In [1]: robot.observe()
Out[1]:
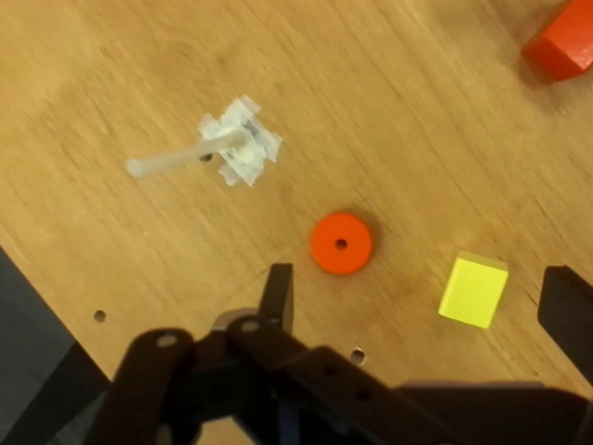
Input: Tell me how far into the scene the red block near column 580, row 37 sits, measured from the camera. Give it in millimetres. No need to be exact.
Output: 210 mm
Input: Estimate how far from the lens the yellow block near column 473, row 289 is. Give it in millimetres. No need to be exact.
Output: 243 mm
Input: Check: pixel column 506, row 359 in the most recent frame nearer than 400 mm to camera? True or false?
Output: true
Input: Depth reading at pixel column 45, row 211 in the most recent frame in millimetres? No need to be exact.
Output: 313 mm
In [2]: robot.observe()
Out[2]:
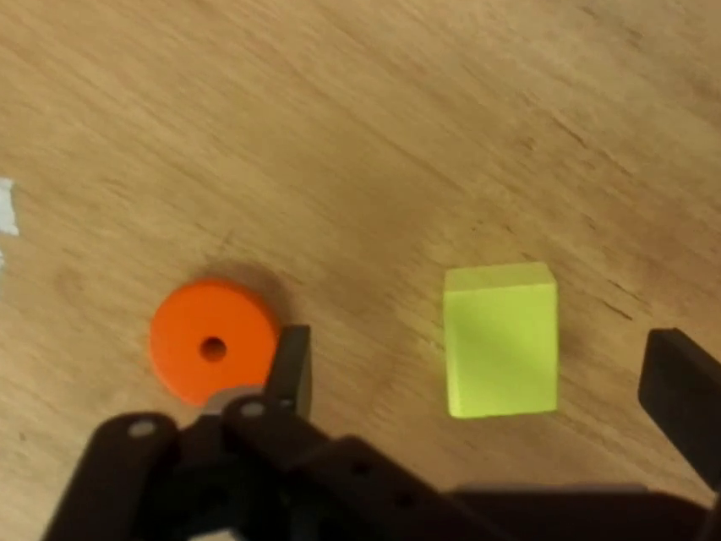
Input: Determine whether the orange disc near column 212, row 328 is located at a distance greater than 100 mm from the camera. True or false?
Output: true
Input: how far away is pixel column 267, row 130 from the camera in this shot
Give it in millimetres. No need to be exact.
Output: 171 mm
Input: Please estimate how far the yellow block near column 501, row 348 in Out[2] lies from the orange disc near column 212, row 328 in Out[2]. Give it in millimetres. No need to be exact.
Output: 78 mm
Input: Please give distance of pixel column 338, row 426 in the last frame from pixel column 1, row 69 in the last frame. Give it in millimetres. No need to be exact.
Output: 137 mm
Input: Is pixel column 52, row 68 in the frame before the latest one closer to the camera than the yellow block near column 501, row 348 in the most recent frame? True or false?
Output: false
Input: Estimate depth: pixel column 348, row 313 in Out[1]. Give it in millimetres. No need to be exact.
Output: 288 mm
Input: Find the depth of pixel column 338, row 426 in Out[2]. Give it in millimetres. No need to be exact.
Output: 189 mm
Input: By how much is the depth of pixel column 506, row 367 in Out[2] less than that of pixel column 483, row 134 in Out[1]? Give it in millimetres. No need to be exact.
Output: 100 mm
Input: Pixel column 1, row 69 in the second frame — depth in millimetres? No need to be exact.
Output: 166 mm
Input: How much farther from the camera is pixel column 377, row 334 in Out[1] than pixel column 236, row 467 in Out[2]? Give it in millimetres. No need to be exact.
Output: 174 mm
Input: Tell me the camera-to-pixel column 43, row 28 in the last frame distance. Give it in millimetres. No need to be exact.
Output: 165 mm
